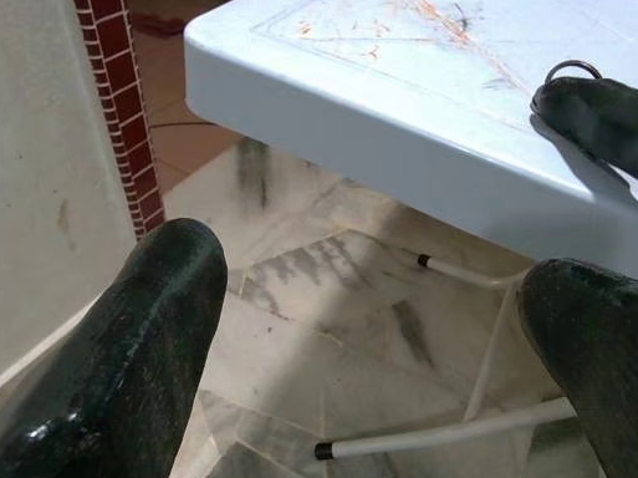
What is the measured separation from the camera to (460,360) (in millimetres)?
951

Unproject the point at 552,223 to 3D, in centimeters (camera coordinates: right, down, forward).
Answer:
(10.1, -0.7, 21.1)

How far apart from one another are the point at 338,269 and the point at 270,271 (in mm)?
145

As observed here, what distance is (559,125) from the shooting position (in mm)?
220

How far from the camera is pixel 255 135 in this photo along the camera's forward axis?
0.886 feet

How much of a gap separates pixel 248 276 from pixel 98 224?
32.0 cm

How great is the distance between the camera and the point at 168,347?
7.2cm

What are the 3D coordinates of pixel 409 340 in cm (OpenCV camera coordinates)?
(17.7, 19.7, 97.5)

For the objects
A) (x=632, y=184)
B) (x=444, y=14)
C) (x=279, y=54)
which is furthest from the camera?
(x=444, y=14)

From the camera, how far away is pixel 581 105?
0.646 feet

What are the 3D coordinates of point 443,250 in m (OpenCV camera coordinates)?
(0.286, 0.027, 1.144)

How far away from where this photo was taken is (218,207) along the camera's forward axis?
118.1 centimetres

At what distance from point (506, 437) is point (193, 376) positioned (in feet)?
3.005

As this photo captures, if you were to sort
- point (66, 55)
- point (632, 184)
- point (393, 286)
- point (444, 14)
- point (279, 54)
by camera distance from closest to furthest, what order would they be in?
point (632, 184) < point (279, 54) < point (444, 14) < point (66, 55) < point (393, 286)

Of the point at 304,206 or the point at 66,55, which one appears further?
the point at 304,206

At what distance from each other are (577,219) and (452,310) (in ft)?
2.804

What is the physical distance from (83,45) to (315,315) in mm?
601

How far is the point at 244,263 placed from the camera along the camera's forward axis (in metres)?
1.076

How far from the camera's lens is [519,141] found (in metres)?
0.219

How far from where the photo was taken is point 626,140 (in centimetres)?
17.5

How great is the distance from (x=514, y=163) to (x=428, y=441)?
66.6 centimetres

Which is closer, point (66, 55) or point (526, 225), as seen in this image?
point (526, 225)

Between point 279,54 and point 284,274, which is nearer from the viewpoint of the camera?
point 279,54
